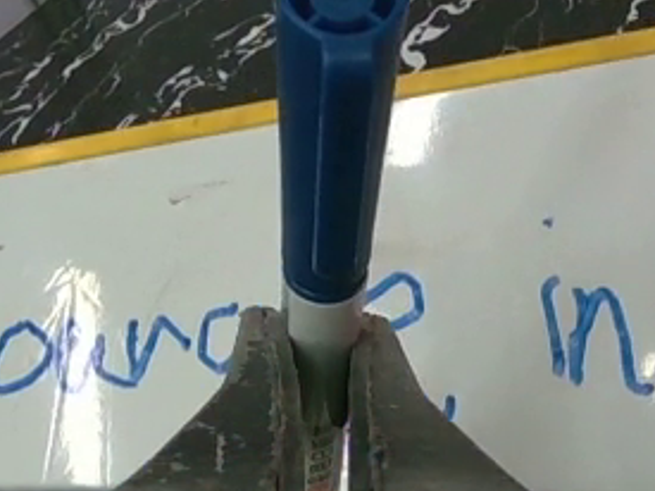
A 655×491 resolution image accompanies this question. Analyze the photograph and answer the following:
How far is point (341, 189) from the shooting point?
9.3cm

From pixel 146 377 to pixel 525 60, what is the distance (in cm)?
11.8

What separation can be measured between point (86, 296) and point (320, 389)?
0.400ft

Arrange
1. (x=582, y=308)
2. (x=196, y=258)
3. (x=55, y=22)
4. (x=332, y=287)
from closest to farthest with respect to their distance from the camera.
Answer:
1. (x=332, y=287)
2. (x=582, y=308)
3. (x=196, y=258)
4. (x=55, y=22)

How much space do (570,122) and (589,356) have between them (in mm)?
52

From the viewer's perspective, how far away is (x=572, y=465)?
202mm

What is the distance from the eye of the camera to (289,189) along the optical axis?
9.7cm

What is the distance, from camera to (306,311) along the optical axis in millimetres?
115

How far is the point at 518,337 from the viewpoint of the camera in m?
0.207

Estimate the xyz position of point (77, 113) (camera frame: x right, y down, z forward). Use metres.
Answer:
(-0.167, -0.088, 0.623)

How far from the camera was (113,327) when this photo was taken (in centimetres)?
23.4

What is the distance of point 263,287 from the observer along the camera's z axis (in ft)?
0.737

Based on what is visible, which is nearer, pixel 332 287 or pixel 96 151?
pixel 332 287

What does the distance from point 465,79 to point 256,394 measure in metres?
0.127

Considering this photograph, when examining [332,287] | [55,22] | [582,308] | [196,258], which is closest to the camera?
[332,287]

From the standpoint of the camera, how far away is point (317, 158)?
89 mm

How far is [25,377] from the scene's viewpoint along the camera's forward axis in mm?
240

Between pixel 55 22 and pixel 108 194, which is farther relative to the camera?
pixel 55 22

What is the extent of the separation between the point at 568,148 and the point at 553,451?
0.219 ft

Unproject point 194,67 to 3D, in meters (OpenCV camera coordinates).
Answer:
(-0.089, -0.119, 0.622)

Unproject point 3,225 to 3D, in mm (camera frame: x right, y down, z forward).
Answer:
(-84, -5, 243)

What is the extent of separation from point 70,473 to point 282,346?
130 mm

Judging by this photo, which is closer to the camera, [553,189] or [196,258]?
[553,189]
